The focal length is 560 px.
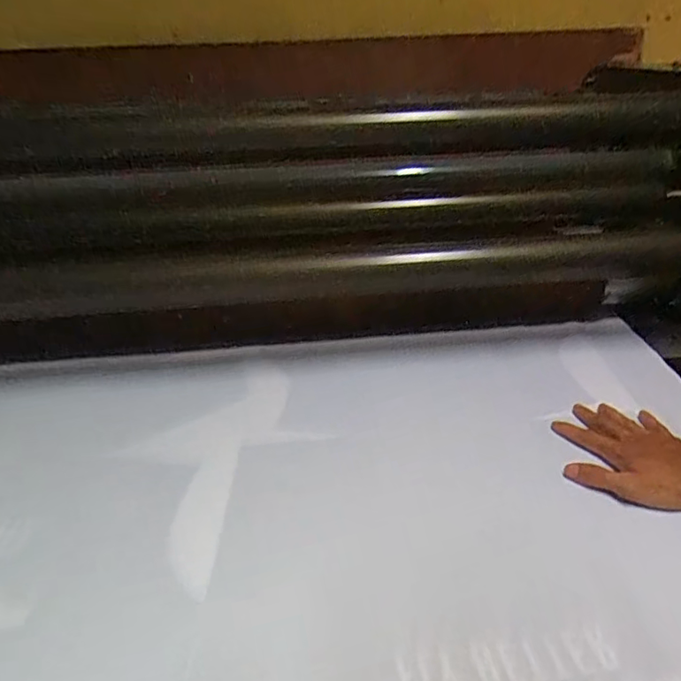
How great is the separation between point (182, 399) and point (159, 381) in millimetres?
65

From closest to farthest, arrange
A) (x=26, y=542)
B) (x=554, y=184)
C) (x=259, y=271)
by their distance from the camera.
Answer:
(x=26, y=542), (x=259, y=271), (x=554, y=184)

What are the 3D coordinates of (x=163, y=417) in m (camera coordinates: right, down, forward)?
(-0.204, 0.093, 0.685)

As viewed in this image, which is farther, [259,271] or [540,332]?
[540,332]

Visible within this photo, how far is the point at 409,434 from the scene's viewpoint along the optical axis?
670mm

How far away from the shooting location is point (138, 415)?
0.690 meters

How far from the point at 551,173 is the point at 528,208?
5.3 cm

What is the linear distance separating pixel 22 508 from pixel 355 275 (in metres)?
0.415

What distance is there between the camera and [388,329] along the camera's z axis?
82.0cm

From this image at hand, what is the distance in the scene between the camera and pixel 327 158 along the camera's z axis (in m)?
0.764

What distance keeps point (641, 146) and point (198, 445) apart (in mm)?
685

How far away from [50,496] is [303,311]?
34.2cm

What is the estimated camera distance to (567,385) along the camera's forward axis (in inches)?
30.41

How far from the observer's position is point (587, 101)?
74.3 cm

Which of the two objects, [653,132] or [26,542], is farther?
[653,132]

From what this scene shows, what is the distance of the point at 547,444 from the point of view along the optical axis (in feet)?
1.962

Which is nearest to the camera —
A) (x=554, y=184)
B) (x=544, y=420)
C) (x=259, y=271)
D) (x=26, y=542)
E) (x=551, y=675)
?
(x=551, y=675)

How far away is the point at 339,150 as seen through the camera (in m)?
0.759

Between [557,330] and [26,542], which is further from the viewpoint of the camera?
[557,330]

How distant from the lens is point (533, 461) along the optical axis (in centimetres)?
59.4

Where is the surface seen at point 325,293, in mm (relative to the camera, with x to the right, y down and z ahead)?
(-16, -55, 703)

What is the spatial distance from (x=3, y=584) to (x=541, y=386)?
64.2cm

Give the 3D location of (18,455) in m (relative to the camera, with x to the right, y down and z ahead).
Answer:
(-0.335, 0.124, 0.631)
